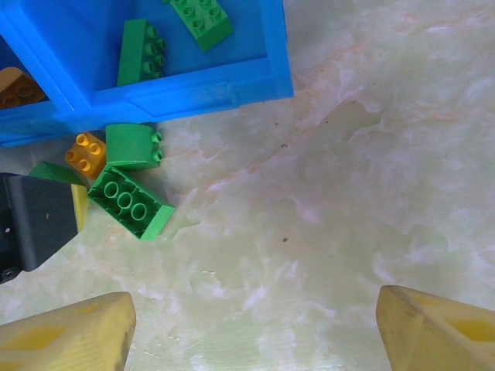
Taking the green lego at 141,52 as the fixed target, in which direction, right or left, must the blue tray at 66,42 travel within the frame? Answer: right
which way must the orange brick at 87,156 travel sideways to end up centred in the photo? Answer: right
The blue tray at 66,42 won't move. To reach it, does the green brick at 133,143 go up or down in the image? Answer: up
